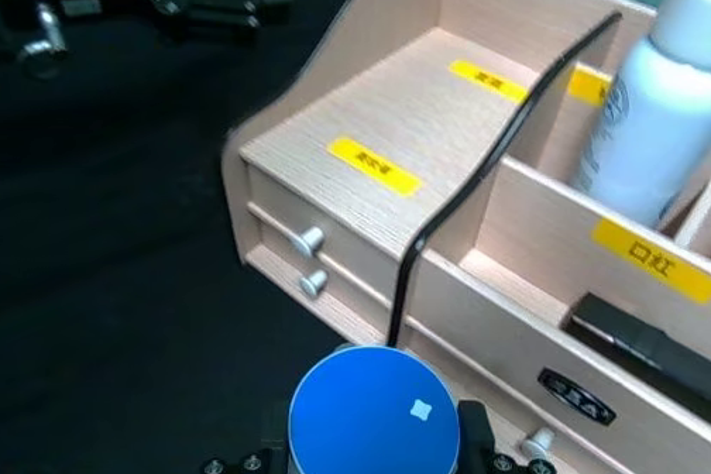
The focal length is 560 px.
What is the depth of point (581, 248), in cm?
24.0
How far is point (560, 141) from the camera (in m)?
0.286
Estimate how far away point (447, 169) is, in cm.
27.1
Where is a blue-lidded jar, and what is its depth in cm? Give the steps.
Pixel: (373, 423)
Opposite edges: (287, 438), (459, 448)
Size in the image = sqrt((459 - 287)^2 + (448 - 438)^2) = 172 px
Real size: about 4.6 cm
Depth = focal length * real size / size in the image = 560 * 4.6 / 172 = 15.0 cm
